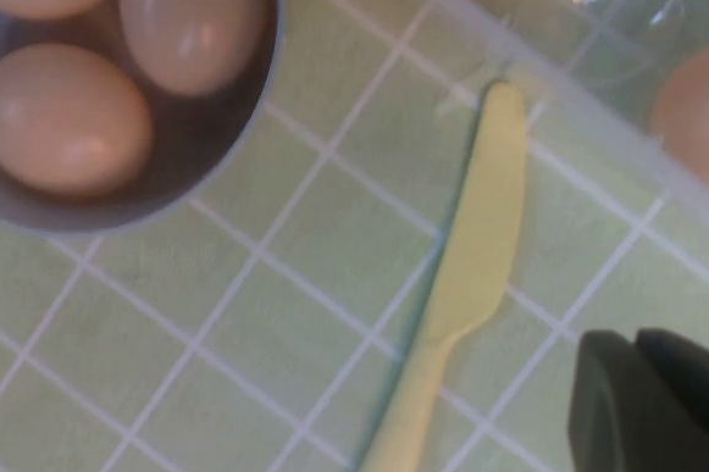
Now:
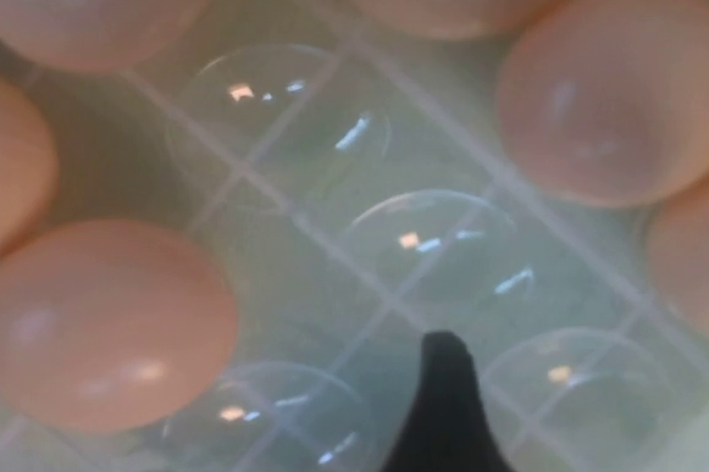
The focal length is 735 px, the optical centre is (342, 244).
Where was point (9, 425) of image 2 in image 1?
[376, 68]
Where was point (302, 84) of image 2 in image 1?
out of view
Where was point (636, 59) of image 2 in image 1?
out of view
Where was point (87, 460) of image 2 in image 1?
[435, 91]
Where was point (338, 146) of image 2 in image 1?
out of view
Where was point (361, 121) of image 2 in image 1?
out of view
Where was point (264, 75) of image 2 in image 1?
out of view
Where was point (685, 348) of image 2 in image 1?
out of view
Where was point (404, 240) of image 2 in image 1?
out of view
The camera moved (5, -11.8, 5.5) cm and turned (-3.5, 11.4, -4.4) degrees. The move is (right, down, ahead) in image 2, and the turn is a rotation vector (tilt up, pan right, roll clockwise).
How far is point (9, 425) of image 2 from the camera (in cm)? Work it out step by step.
In image 1: (376, 68)
Lens distortion: small
Without the rotation = (376, 68) rotated by (3.5, -11.4, 4.4) degrees = (244, 15)
Shift in y = 15 - 425 = -410 px
Pixels from centre = 15 - 244 = -229 px
Depth = (focal length * move down - pixels from centre * move ahead) / shift = (735 * (-11.8) - (-229) * 5.5) / (-410) = (-8673 - (-1259.5)) / (-410) = -7413.5 / (-410) = 18.1 cm
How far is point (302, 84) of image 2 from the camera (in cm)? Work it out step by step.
In image 1: out of view, so can't triangulate
Depth: about 16.8 cm
